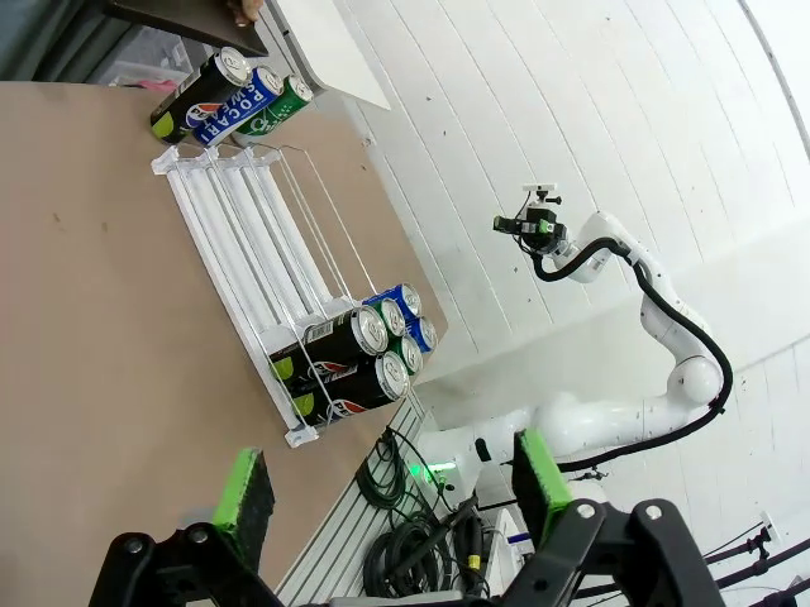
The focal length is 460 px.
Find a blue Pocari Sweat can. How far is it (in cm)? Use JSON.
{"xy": [420, 329], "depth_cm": 62.2}
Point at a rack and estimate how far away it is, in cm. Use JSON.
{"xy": [255, 252], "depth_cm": 58.4}
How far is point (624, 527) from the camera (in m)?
0.102
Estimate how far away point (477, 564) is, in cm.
103.5
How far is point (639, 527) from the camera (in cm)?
9.8
